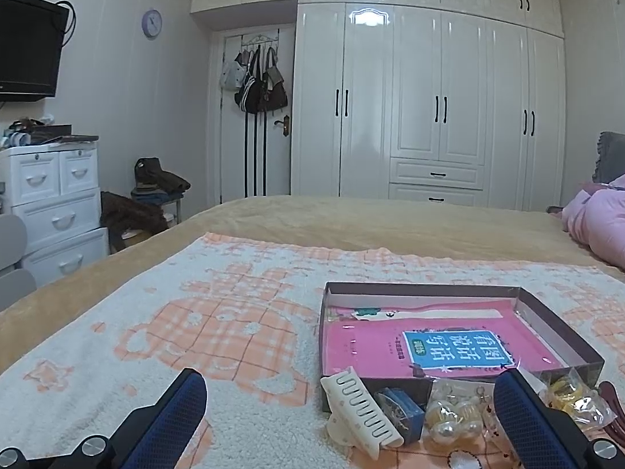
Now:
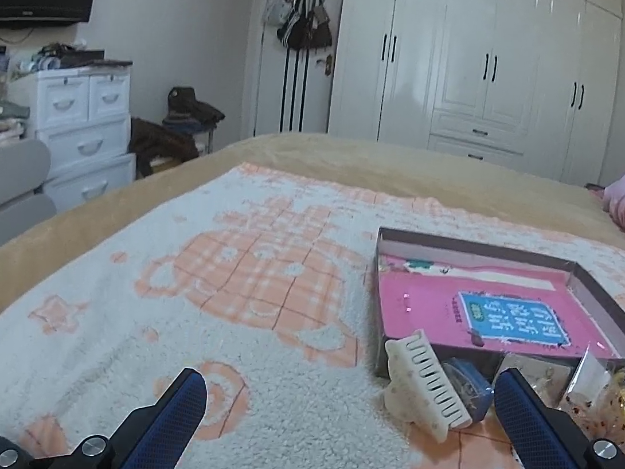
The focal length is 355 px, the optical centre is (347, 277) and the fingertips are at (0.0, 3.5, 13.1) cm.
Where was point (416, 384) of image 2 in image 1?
[347, 411]
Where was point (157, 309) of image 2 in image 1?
[134, 369]
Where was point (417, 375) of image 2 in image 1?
[348, 404]
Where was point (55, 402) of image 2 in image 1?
[52, 445]
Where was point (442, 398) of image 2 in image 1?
[372, 421]
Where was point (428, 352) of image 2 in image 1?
[358, 384]
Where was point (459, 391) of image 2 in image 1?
[389, 415]
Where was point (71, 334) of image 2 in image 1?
[61, 392]
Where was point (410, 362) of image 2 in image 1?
[341, 393]
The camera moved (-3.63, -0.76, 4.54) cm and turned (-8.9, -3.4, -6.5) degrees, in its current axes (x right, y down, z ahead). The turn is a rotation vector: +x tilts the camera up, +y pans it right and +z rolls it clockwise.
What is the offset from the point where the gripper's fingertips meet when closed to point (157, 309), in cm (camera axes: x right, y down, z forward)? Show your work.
Same point in image 1: (134, 369)
Lens distortion: too large to triangulate
Depth by eye ≈ 29.2 cm
Right of the camera ≈ -17.5 cm
Down from the camera ≈ 3.0 cm
From the fingertips = (right, down, depth) − fingertips = (-17.5, 3.0, 29.2) − (0.0, 3.5, 13.1) = (-17.5, -0.5, 16.1) cm
Is that point where the fingertips would close? no
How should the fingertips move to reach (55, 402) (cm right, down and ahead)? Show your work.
Same point in image 1: (52, 445)
Lens distortion: too large to triangulate
Depth by eye ≈ 16.4 cm
Right of the camera ≈ -19.5 cm
Down from the camera ≈ 8.4 cm
From the fingertips = (right, down, depth) − fingertips = (-19.5, 8.4, 16.4) − (0.0, 3.5, 13.1) = (-19.5, 4.9, 3.3) cm
Is that point where the fingertips would close? no
